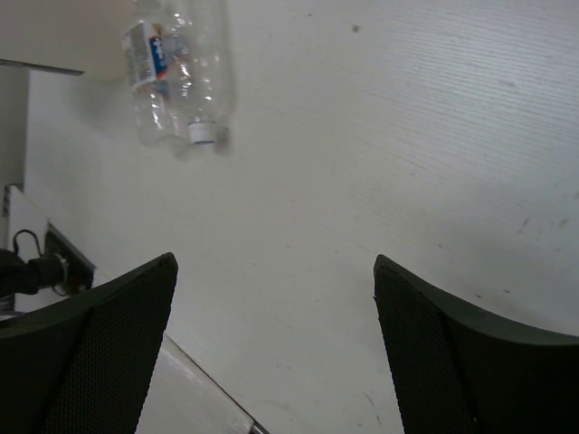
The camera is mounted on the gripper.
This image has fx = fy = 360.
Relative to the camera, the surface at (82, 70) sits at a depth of 491 millimetres.
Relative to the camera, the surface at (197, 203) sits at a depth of 487 millimetres.
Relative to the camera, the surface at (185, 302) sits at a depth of 529 millimetres.
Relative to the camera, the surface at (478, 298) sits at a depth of 301 millimetres.
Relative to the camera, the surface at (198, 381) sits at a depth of 521 millimetres.
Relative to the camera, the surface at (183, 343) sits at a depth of 543 millimetres.
